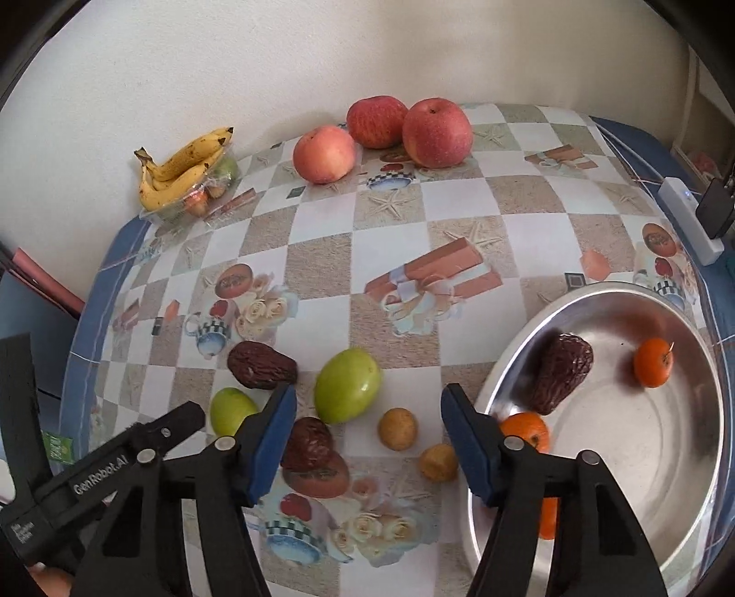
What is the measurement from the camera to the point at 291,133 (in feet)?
1.238

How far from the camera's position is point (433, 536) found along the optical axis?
133 millimetres

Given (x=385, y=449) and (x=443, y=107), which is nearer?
(x=385, y=449)

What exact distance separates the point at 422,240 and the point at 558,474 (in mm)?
193

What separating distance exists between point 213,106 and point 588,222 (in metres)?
0.522

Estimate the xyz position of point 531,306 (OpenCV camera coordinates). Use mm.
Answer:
(118, -6, 177)

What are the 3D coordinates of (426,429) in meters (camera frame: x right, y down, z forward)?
(0.038, 0.073, 0.167)

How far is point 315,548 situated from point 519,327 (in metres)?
0.211

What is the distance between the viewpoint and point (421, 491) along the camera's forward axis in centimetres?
15.0

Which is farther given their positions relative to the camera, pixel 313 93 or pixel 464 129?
pixel 313 93

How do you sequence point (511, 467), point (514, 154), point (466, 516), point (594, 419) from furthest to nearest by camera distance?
point (514, 154) > point (594, 419) > point (466, 516) > point (511, 467)

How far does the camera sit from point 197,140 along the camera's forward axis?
0.935ft

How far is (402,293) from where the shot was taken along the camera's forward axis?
0.209m

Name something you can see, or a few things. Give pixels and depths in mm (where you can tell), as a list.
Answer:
- steel bowl (679, 487)
- dark wrinkled date (562, 372): 134 mm
- white power strip (689, 220)

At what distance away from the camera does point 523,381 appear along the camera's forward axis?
0.149 m

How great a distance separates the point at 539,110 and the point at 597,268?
0.271m

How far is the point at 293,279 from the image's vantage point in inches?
9.63

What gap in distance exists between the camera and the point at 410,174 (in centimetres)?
26.5
